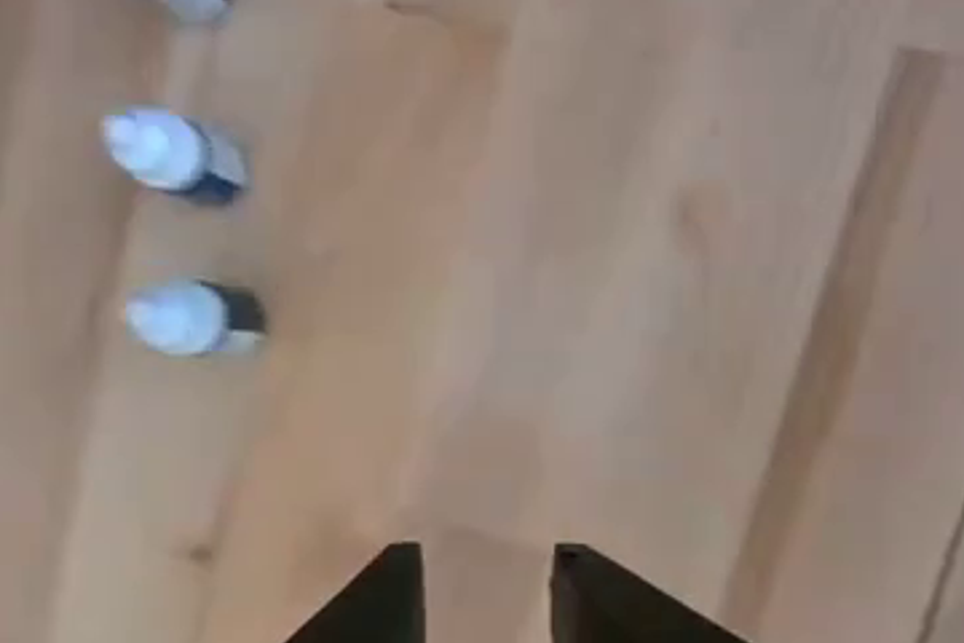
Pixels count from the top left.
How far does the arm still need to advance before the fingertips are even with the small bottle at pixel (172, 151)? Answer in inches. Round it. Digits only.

5

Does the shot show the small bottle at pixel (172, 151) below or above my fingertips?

above

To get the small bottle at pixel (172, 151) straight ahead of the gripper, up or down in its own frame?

up

